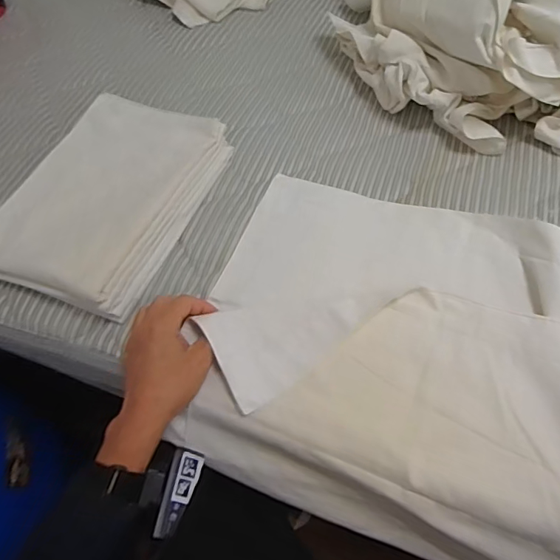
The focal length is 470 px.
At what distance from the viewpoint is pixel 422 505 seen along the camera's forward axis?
45.5 centimetres

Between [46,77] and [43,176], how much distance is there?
0.27 meters

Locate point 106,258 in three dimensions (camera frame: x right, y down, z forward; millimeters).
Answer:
(-188, -29, 555)

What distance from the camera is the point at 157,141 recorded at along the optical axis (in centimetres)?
62.9

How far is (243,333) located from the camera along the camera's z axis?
20.82 inches

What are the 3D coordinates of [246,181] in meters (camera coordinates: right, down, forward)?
(-0.044, -0.138, 0.642)

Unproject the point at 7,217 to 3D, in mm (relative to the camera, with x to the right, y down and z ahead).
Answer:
(-323, -82, 611)

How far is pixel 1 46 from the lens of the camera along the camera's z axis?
2.806ft

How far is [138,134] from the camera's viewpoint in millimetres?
641

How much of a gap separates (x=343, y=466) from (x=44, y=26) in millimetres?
887

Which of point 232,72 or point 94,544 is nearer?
point 94,544

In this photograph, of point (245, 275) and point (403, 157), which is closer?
point (245, 275)

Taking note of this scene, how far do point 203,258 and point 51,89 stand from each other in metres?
0.43

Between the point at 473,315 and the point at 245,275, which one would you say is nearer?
the point at 473,315

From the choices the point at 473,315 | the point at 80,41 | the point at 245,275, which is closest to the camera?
the point at 473,315

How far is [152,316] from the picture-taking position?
0.52 m

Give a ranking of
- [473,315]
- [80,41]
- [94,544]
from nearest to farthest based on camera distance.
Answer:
[94,544] < [473,315] < [80,41]

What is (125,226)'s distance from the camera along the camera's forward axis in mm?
566

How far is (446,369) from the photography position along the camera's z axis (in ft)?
1.59

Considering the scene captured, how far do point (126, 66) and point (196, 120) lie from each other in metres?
0.24

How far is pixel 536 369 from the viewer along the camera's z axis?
1.516 feet

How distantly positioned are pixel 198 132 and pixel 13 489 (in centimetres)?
66.1

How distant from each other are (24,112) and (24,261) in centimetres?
31.3
